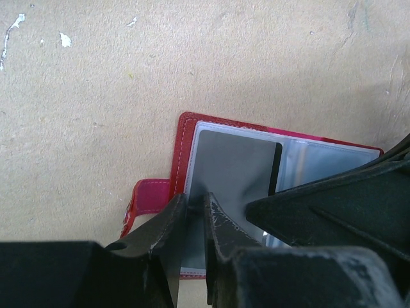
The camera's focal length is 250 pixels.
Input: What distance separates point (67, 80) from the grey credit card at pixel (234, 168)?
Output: 11 cm
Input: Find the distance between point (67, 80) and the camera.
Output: 13 cm
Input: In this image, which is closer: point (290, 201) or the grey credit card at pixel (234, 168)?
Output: Point (290, 201)
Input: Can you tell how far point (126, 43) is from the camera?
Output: 14 cm
